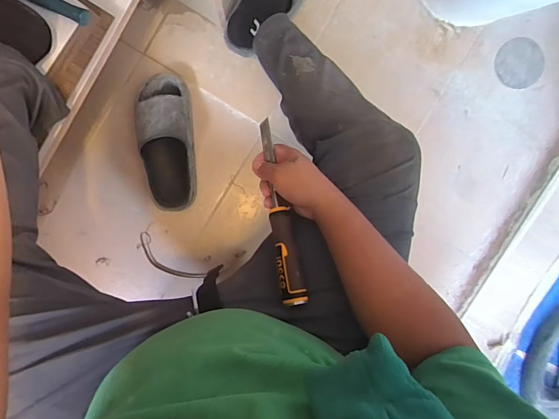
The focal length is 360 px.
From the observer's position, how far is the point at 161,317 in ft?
1.530

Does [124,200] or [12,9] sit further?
[124,200]

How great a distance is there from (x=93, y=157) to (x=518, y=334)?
3.335 feet

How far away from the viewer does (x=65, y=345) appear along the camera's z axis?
44.0 centimetres

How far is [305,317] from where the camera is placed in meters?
0.467

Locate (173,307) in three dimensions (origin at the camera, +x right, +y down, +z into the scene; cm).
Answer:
(-14.2, 13.2, 47.8)

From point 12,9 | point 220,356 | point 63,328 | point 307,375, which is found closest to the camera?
point 307,375

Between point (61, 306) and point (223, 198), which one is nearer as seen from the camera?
point (61, 306)

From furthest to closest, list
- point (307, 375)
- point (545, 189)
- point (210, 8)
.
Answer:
point (545, 189) > point (210, 8) > point (307, 375)

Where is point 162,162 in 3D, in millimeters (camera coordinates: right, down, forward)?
(-239, -96, 724)

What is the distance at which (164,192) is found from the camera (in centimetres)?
73.7

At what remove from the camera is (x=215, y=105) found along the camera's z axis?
0.784 m

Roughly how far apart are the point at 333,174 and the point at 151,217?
18.12 inches

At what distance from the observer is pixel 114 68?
765 mm

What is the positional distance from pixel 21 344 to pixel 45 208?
0.432m

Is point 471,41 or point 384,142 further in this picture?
point 471,41

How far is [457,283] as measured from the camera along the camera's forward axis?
79.6 cm

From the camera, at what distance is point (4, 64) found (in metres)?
0.514

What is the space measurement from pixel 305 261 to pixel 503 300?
608 mm

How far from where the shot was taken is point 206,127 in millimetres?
782

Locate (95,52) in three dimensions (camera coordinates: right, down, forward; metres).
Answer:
(-0.319, -0.272, 0.618)

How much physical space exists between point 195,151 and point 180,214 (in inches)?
5.68

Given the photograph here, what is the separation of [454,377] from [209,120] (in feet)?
2.149
